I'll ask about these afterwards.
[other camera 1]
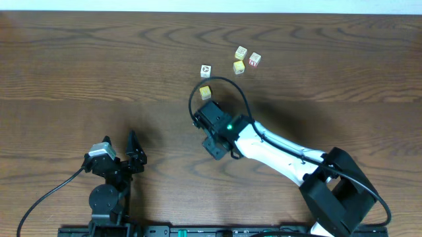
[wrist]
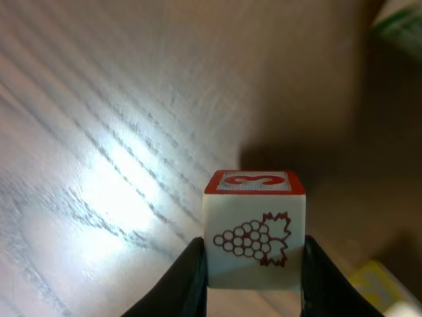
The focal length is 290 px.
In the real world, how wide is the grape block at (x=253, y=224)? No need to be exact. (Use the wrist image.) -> Around 3 cm, I'd say.
